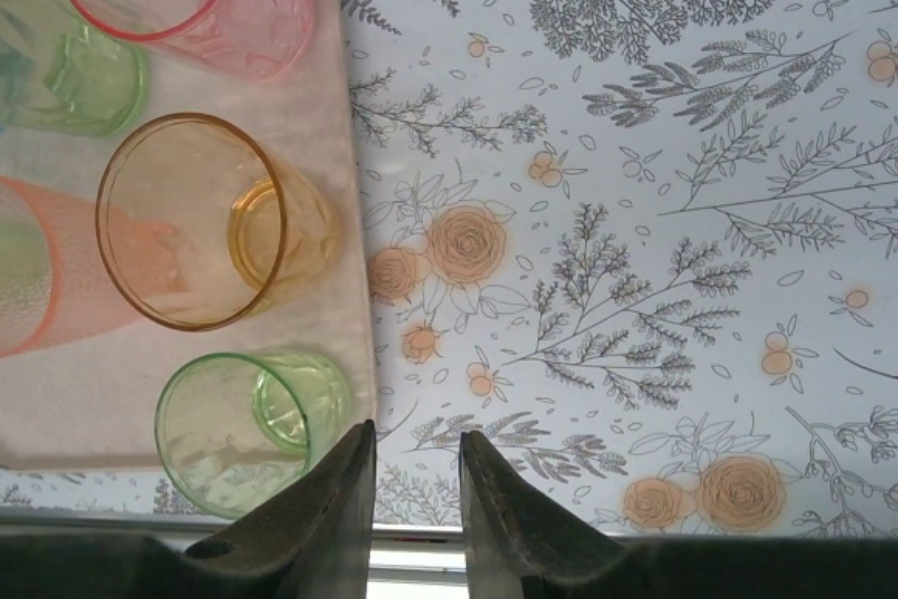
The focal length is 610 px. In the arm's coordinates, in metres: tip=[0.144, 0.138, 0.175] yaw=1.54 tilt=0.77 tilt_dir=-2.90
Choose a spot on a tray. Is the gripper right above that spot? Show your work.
Tray: pixel (71, 406)
Spot straight below the gripper: (503, 359)
Offset right in the image ≈ -0.258 m
Offset up in the image ≈ -0.037 m
Image right, in the arm's axes = (cos(yaw), sin(yaw)) = (cos(1.54), sin(1.54)) = (0.031, 1.000)
Image up, in the arm's axes = (-sin(yaw), cos(yaw)) = (-1.000, 0.031)
Move = offset right × image right + offset up × image up = -0.258 × (0.031, 1.000) + (-0.037) × (-1.000, 0.031) = (0.029, -0.259) m
New position = tip + move = (0.144, 0.138) + (0.029, -0.259) = (0.173, -0.121) m
Length of the move = √(0.029² + (-0.259)²) = 0.261 m
Lined up (within 0.02 m)? 0.261 ≥ 0.02, so no
